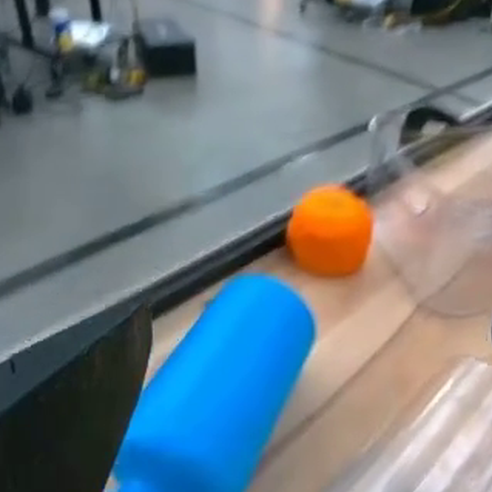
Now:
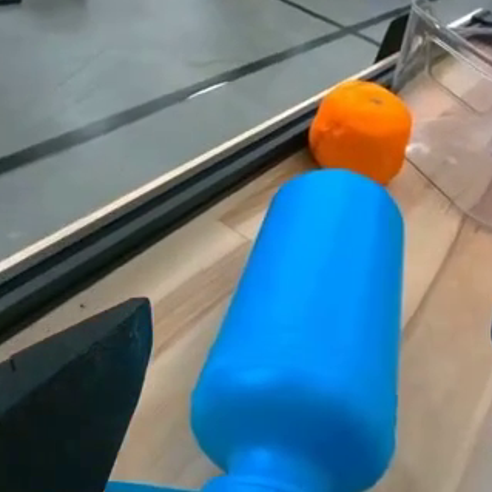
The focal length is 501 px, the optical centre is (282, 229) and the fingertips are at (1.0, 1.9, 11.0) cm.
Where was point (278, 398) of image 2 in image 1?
[165, 459]
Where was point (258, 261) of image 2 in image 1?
[180, 353]
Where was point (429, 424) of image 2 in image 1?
[313, 490]
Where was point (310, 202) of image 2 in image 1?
[230, 307]
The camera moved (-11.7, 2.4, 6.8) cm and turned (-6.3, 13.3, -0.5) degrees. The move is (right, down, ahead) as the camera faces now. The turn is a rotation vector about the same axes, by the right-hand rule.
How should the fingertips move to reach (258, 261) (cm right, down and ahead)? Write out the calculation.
Match in image 1: (180, 353)
Lens distortion: small
Corrected for the turn = (180, 353) rotated by (6.3, -13.3, 0.5) degrees = (53, 302)
Parallax in x = 53 − 258 = -205 px
Pixels from centre = 53 − 282 = -229 px
Depth = (focal length × move right − pixels from centre × move ahead) ÷ parallax = (501 × (-11.7) − (-229) × 6.8) ÷ (-205) = (-5861.7 − (-1557.2)) ÷ (-205) = -4304.5 ÷ (-205) = 21.0 cm
Right of the camera = (x − centre x) × depth ÷ focal length = (258 − 282) × 21.0 ÷ 501 = -1.0 cm
Down from the camera = (y − centre y) × depth ÷ focal length = (261 − 229) × 21.0 ÷ 501 = 1.3 cm
From the fingertips = (right, down, depth) − fingertips = (-1.0, 1.3, 21.0) − (1.0, 1.9, 11.0) = (-2.0, -0.6, 10.0) cm
Is that point where the fingertips would close? no
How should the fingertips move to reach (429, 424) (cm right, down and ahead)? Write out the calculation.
Match in image 1: (313, 490)
Lens distortion: small
Corrected for the turn = (313, 490) rotated by (6.3, -13.3, 0.5) degrees = (195, 426)
Parallax in x = 195 − 429 = -234 px
Pixels from centre = 195 − 282 = -87 px
Depth = (focal length × move right − pixels from centre × move ahead) ÷ parallax = (501 × (-11.7) − (-87) × 6.8) ÷ (-234) = (-5861.7 − (-591.6)) ÷ (-234) = -5270.1 ÷ (-234) = 22.5 cm
Right of the camera ≈ 6.7 cm
Down from the camera ≈ 8.9 cm
From the fingertips = (right, down, depth) − fingertips = (6.7, 8.9, 22.5) − (1.0, 1.9, 11.0) = (5.7, 7.0, 11.5) cm
Is that point where the fingertips would close? no
